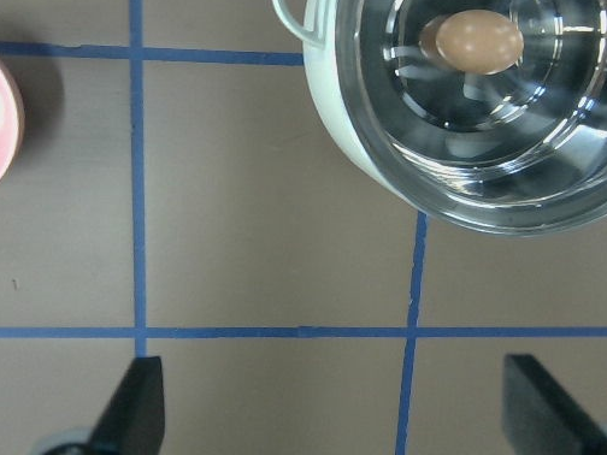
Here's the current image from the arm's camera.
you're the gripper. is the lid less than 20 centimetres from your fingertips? No.
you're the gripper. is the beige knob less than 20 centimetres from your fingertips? No.
